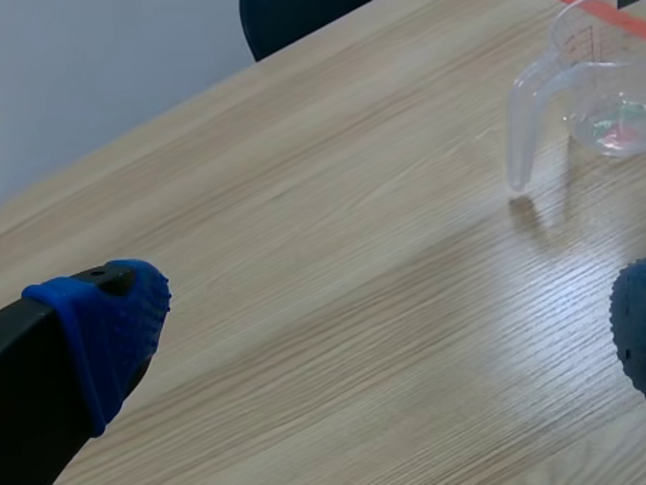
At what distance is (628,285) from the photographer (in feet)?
0.33

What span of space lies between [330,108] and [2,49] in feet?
1.32

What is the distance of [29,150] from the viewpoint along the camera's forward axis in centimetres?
70.4

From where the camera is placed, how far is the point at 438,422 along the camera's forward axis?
309 millimetres

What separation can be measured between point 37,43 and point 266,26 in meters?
0.28

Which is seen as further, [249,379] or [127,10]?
[127,10]

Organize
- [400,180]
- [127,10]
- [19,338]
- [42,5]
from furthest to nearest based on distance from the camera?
[127,10] → [42,5] → [400,180] → [19,338]

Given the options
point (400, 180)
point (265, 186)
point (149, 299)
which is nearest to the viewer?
point (149, 299)

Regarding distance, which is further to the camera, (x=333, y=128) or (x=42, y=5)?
(x=42, y=5)

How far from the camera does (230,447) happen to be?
346 mm

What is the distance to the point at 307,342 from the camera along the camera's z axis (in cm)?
37.9

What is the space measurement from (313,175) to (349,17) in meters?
0.27

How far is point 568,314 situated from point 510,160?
118 millimetres

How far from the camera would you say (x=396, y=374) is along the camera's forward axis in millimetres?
339

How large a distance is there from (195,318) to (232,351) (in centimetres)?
5.2

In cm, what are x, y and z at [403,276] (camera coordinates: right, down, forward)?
(5.6, 2.4, 38.7)

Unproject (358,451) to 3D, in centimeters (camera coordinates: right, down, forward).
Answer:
(2.0, 11.9, 31.5)

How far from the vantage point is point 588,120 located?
1.228ft

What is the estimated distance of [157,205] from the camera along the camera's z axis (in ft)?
1.81

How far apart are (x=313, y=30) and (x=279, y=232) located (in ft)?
1.13

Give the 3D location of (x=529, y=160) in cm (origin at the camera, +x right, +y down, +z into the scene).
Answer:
(14.2, -5.6, 38.2)

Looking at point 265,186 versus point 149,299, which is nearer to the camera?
point 149,299

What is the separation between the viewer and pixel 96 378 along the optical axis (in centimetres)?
9.5
